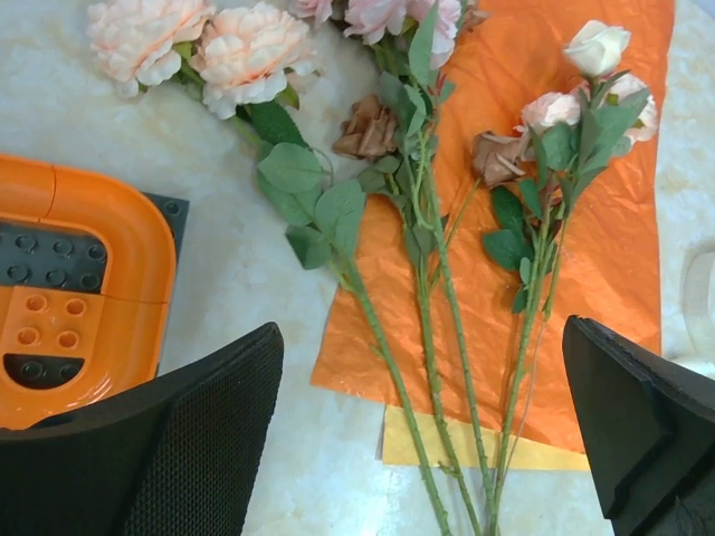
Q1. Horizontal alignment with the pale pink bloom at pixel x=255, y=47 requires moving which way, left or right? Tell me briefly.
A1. Left, that's it.

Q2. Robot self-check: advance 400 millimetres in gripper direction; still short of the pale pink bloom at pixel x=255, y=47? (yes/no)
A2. No.

